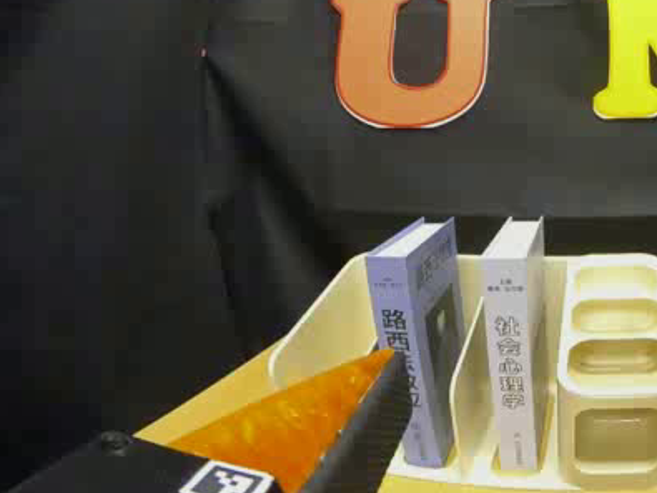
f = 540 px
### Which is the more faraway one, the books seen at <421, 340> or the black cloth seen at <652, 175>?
The black cloth

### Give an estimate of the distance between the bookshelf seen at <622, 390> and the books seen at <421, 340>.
Roughly 6.0 inches

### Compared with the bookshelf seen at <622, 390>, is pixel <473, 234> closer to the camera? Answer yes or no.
No

